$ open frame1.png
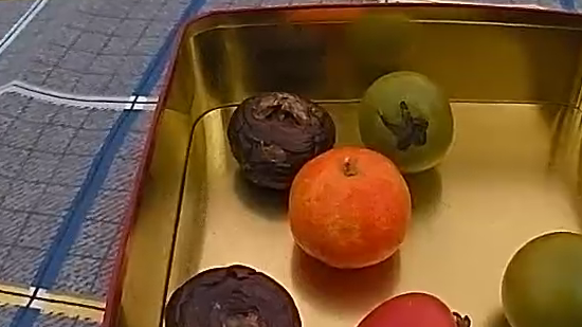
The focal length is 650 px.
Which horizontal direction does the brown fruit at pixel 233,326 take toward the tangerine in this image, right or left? right
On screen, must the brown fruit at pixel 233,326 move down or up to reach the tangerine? up
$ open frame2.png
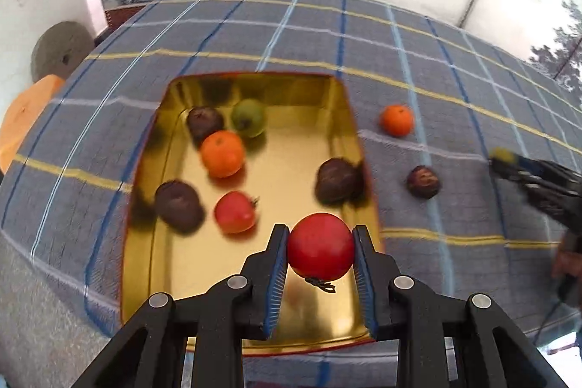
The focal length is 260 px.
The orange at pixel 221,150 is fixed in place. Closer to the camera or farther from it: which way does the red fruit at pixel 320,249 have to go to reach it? farther
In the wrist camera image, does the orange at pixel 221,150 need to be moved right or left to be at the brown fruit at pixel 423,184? right
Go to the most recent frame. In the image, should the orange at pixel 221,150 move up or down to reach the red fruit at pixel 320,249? down
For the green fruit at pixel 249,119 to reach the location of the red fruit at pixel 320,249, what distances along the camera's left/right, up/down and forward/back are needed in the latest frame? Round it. 3 in right, 3 in down and 5 in back
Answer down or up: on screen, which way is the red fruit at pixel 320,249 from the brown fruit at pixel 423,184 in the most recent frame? down
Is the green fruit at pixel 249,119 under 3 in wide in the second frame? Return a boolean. true
